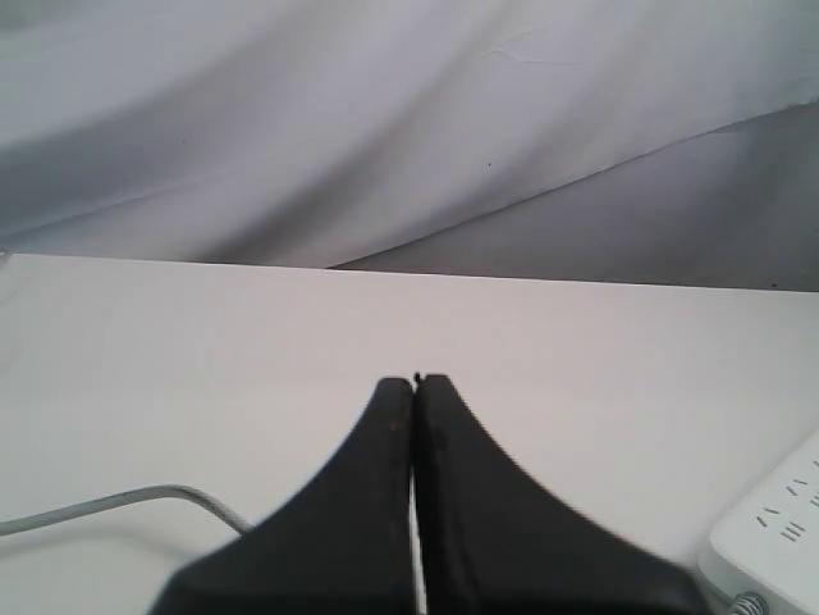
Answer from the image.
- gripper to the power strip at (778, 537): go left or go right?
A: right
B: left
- A: right
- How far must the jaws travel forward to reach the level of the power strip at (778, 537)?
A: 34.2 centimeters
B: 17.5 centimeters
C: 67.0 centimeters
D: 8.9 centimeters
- B: 17.5 centimeters
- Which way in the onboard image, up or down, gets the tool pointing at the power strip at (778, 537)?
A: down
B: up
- A: down
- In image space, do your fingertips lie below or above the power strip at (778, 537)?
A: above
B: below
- A: above
